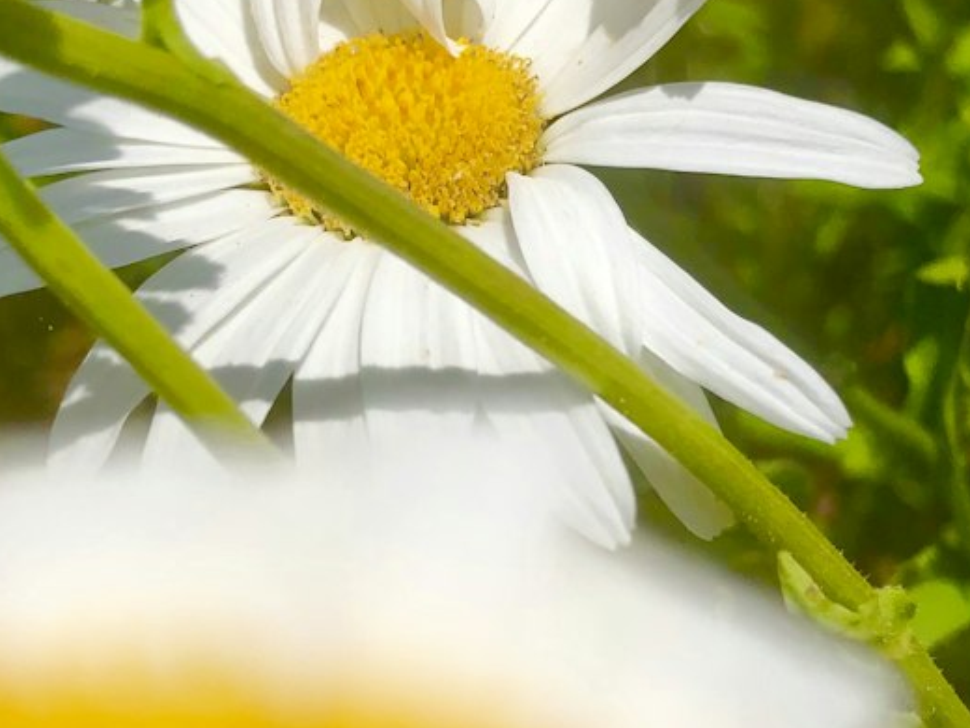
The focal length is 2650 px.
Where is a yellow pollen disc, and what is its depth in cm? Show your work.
Position in the image: (422, 118)
Opposite edges: (280, 96), (540, 139)
Apparent size = sqrt((540 - 280)**2 + (139 - 96)**2) = 264 px
Physical size ~ 2.1 cm
Depth = focal length * physical size / apparent size = 2650 * 2.1 / 264 = 21.1 cm
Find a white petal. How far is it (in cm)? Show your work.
Position in the image: (735, 137)
Opposite edges: (556, 122), (914, 152)
Apparent size = sqrt((914 - 556)**2 + (152 - 122)**2) = 359 px
Physical size ~ 2.8 cm
Depth = focal length * physical size / apparent size = 2650 * 2.8 / 359 = 20.7 cm
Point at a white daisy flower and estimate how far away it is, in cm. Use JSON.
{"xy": [443, 154], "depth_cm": 20.9}
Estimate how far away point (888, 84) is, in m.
0.310
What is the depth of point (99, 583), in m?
0.118
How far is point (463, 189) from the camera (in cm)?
20.8
